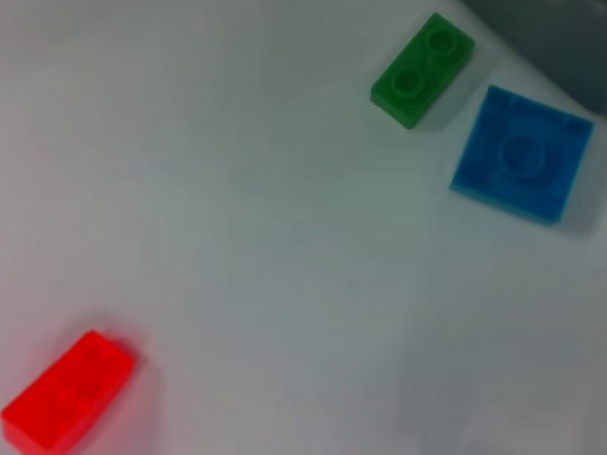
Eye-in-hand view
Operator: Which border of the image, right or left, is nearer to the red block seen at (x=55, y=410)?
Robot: left
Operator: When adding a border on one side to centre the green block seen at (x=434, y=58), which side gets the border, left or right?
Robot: right
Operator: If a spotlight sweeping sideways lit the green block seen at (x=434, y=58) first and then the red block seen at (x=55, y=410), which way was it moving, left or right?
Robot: left
